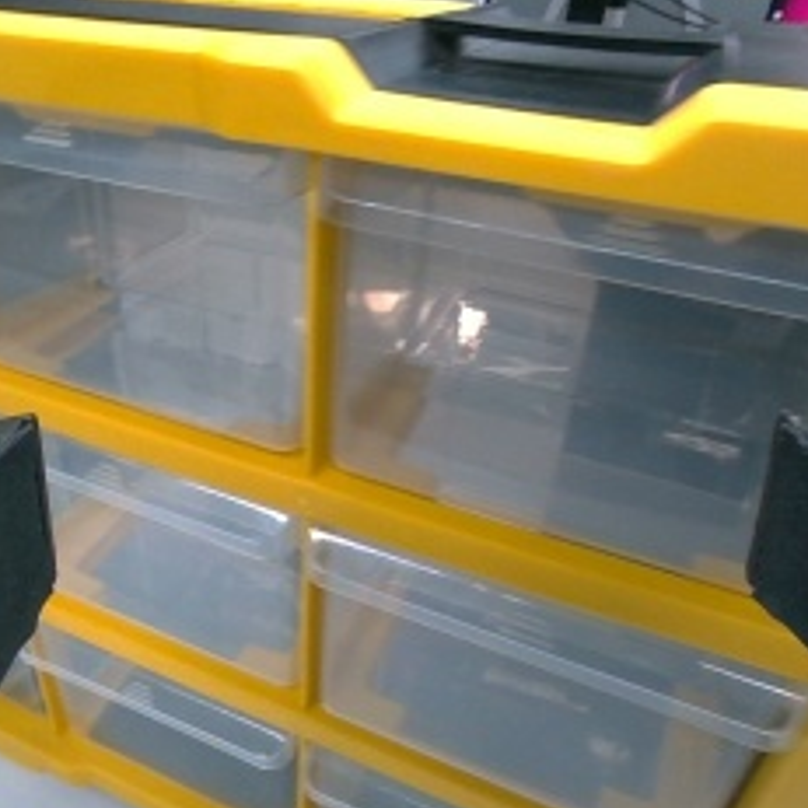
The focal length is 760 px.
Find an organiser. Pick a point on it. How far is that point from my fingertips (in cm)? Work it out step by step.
Where the fingertips would meet: pixel (394, 439), depth ~ 11.2 cm
Organiser: pixel (585, 711), depth ~ 19.8 cm
Ahead = object depth - fingertip depth = 19.8 - 11.2 = 8.6 cm
Right of the fingertips ~ 5.7 cm
Down from the fingertips ~ 7.7 cm
Straight-line distance = sqrt(ahead**2 + right**2 + down**2) = sqrt(8.6**2 + 5.7**2 + 7.7**2) = 12.9 cm
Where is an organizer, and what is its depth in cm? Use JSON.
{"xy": [127, 225], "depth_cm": 18.8}
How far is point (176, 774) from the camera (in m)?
0.318
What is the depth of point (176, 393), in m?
0.207
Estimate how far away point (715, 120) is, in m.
0.113
